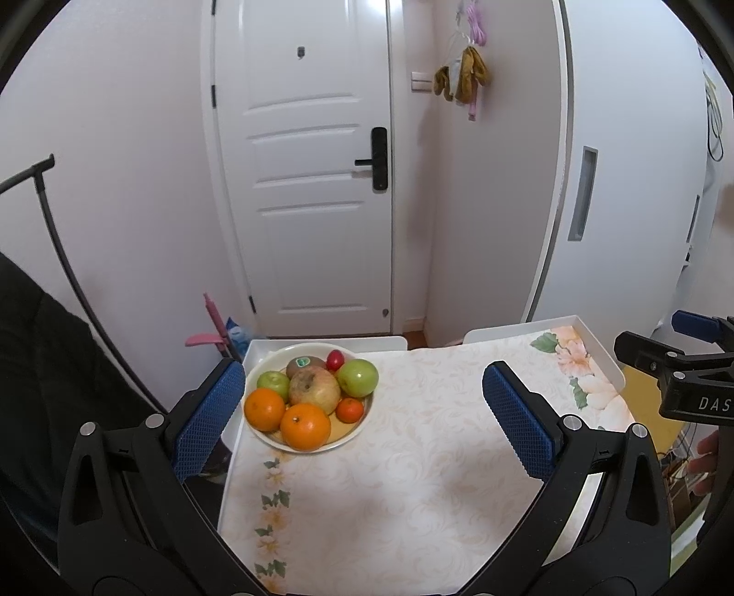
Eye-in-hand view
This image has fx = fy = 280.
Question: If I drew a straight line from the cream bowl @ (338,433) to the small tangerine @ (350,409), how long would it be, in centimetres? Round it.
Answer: 4

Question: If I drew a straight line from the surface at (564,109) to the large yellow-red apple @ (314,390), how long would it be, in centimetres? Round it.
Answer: 60

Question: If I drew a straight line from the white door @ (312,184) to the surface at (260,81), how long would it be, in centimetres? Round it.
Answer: 52

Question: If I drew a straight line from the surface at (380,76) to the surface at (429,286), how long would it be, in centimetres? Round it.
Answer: 103

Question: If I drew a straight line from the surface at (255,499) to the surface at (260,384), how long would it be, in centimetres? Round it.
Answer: 17

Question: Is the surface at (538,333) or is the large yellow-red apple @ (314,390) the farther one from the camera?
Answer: surface at (538,333)

